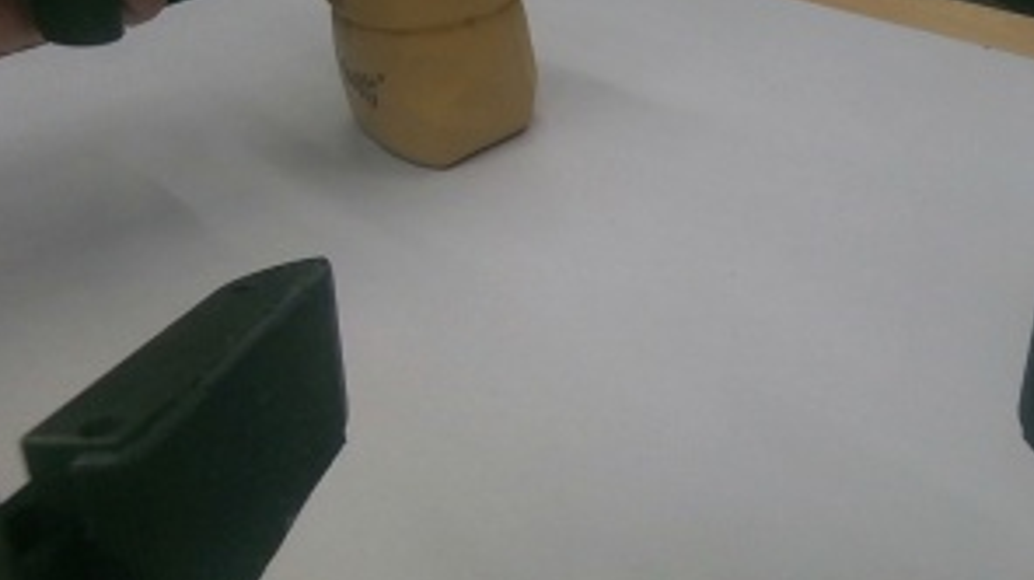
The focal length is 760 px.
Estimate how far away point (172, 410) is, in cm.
6.1
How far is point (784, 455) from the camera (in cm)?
19.2
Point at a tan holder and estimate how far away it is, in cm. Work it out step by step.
Location: (434, 47)
Edges: (340, 61), (526, 30)
Size in pixels = √((526 - 340)² + (61 - 30)²) = 189 px
Real size ≈ 7.2 cm
Distance = focal length · real size / size in pixels = 760 · 7.2 / 189 = 29.0 cm
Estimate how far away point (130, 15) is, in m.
0.262
